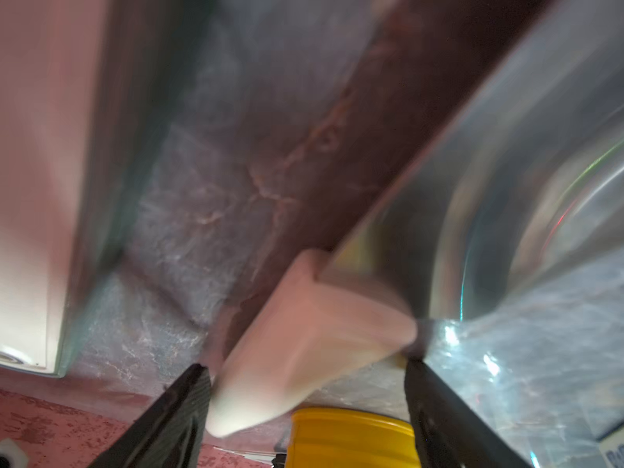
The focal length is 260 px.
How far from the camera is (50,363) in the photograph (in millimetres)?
141

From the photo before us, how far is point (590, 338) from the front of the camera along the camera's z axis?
0.070m

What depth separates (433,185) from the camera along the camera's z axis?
4.4 centimetres

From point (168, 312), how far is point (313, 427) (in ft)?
0.404

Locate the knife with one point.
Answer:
(310, 345)

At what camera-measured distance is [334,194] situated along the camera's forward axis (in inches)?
1.88

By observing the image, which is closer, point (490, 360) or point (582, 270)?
point (582, 270)

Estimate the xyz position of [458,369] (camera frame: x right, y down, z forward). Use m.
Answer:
(0.052, 0.044, 0.095)

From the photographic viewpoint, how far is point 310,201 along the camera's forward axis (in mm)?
50

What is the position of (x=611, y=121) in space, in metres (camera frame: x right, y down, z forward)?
(0.038, -0.013, 0.034)

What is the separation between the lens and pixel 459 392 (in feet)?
0.368

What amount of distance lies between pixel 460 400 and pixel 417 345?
16mm

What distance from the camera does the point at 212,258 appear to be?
6.7 cm

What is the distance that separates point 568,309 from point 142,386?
26.1 centimetres

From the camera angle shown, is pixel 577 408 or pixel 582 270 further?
pixel 577 408

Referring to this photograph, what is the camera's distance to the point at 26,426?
1.297ft

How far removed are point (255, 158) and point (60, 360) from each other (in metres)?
0.171
